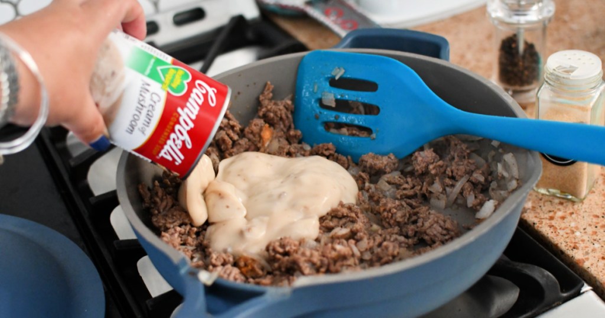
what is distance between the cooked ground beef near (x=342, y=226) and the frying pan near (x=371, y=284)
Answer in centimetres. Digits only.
11.0

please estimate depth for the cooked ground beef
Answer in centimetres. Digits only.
61.9

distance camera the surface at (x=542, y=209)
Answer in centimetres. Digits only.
66.5

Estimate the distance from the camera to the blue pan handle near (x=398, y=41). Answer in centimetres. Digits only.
73.6

